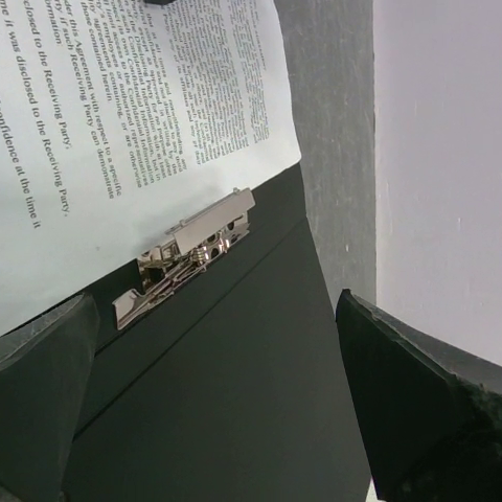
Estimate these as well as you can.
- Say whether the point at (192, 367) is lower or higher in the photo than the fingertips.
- lower
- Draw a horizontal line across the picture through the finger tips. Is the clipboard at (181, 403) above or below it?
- below
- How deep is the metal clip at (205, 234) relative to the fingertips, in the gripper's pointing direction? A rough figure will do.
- approx. 6 centimeters
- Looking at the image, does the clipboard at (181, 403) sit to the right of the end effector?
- no
